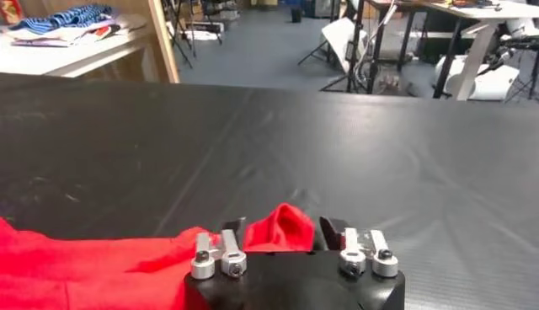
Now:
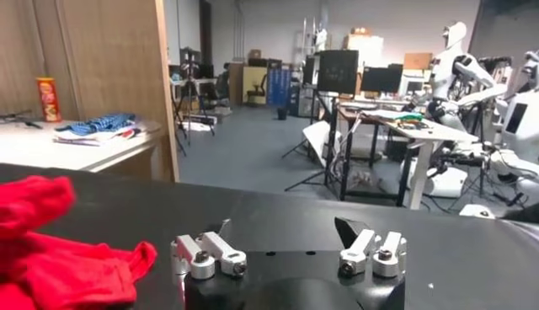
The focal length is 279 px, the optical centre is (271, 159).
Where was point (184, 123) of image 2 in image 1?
[188, 32]
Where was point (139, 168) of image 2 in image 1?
[132, 78]
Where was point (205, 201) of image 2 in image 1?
[196, 104]
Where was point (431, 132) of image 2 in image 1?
[499, 9]
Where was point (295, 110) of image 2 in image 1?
[311, 10]
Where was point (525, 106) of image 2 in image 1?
out of view
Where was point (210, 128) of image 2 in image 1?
[217, 36]
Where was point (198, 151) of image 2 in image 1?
[205, 62]
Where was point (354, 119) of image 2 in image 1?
[387, 6]
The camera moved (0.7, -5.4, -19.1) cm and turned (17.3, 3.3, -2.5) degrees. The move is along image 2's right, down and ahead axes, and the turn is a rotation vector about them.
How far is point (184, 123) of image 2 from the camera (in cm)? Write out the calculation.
In image 1: (188, 32)
Lens distortion: small
Without the rotation = (188, 32) rotated by (-17.3, -3.3, 2.5) degrees = (182, 119)
Shift in y = 119 - 123 = -4 px, too small to triangulate
Depth by eye ~ 496.7 cm
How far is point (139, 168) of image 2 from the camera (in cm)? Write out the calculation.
In image 1: (132, 78)
Lens distortion: small
Without the rotation = (132, 78) rotated by (-17.3, -3.3, 2.5) degrees = (120, 157)
Shift in x = 120 - 139 = -19 px
Pixels from centre = 120 - 271 = -151 px
Depth = (focal length * move right - pixels from centre * move ahead) / shift = (279 * 0.7 - (-151) * (-19.1)) / (-19) = (195.3 - 2884.1) / (-19) = -2688.8 / (-19) = 141.5 cm
